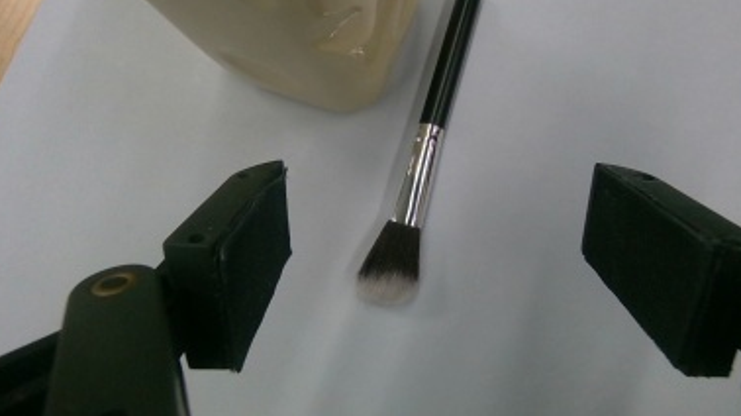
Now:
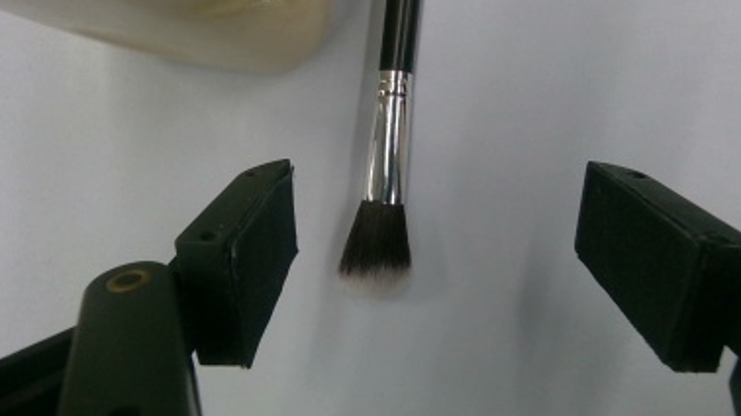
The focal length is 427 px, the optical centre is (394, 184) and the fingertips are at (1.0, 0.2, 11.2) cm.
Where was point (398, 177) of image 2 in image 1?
[420, 204]
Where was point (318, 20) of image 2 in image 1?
[380, 80]
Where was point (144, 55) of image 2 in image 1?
[246, 84]
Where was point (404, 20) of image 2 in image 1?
[445, 88]
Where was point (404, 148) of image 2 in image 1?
[429, 181]
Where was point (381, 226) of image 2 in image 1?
[398, 242]
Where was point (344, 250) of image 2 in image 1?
[364, 259]
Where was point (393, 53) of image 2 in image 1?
[431, 112]
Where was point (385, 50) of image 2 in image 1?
[425, 110]
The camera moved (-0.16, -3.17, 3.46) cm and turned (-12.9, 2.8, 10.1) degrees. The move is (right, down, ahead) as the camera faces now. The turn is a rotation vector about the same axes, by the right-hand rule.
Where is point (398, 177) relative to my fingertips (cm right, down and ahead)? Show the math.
Match in image 1: (420, 204)
Lens distortion: small
With the camera's turn undone = (420, 204) rotated by (12.9, -2.8, -10.1) degrees = (394, 104)
Shift in y = 104 - 177 = -73 px
Pixels from centre = 104 - 184 = -80 px
Depth = (focal length * move down - pixels from centre * move ahead) / shift = (427 * (-3.17) - (-80) * 3.46) / (-73) = (-1353.59 - (-276.8)) / (-73) = -1076.79 / (-73) = 14.8 cm
Right of the camera = (x - centre x) * depth / focal length = (398 - 394) * 14.8 / 427 = 0.1 cm
Down from the camera = (y - centre y) * depth / focal length = (177 - 184) * 14.8 / 427 = -0.2 cm
Offset = (right, down, depth) - fingertips = (0.1, -0.2, 14.8) - (1.0, 0.2, 11.2) = (-0.9, -0.4, 3.6) cm
Would closing now pinch that exact spot? no
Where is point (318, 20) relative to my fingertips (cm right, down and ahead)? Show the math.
Match in image 1: (380, 80)
Lens distortion: small
With the camera's turn undone = (380, 80) rotated by (12.9, -2.8, -10.1) degrees = (328, -23)
Shift in y = -23 - 20 = -43 px
Pixels from centre = -23 - 184 = -207 px
Depth = (focal length * move down - pixels from centre * move ahead) / shift = (427 * (-3.17) - (-207) * 3.46) / (-43) = (-1353.59 - (-716.22)) / (-43) = -637.37 / (-43) = 14.8 cm
Right of the camera = (x - centre x) * depth / focal length = (318 - 394) * 14.8 / 427 = -2.6 cm
Down from the camera = (y - centre y) * depth / focal length = (20 - 184) * 14.8 / 427 = -5.7 cm
Offset = (right, down, depth) - fingertips = (-2.6, -5.7, 14.8) - (1.0, 0.2, 11.2) = (-3.6, -5.9, 3.6) cm
Would closing now pinch that exact spot? no
